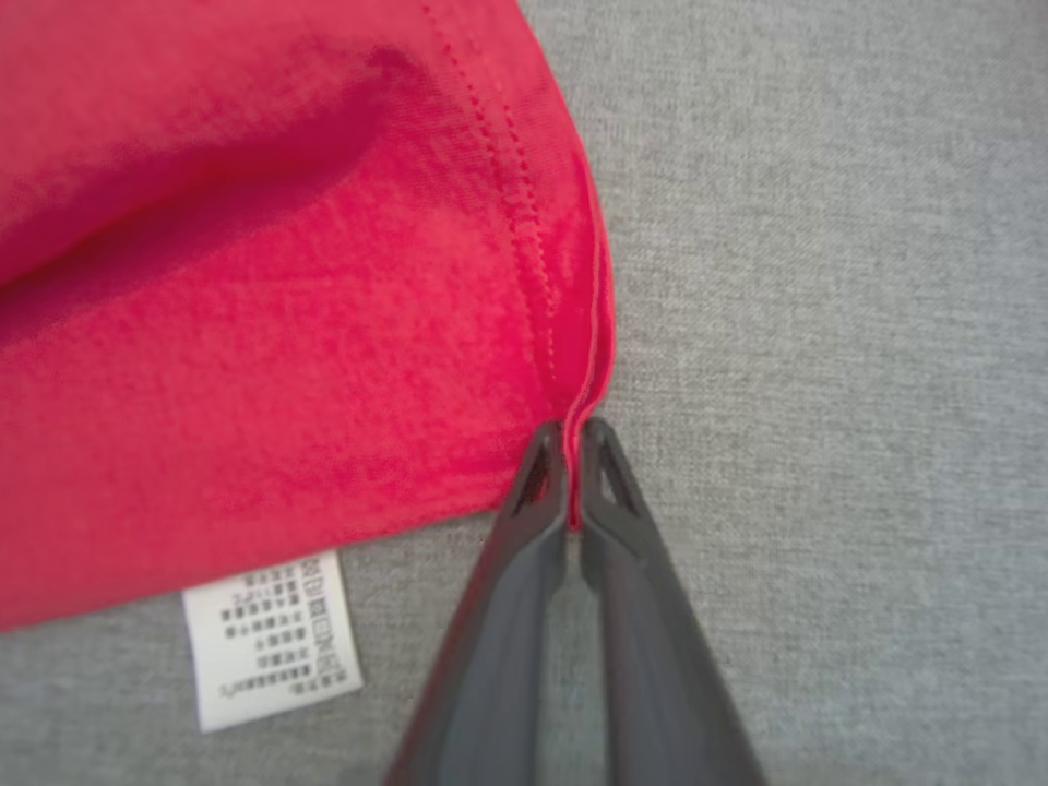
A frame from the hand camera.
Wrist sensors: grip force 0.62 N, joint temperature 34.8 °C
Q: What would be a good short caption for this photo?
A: Gripper pinching the corner of red fabric
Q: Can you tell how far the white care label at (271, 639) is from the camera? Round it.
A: about 0.09 m
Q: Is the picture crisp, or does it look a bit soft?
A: A bit soft and blurry
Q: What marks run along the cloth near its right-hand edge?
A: Two rows of stitching
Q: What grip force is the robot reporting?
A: 0.62 N
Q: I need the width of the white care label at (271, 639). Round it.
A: about 0.03 m
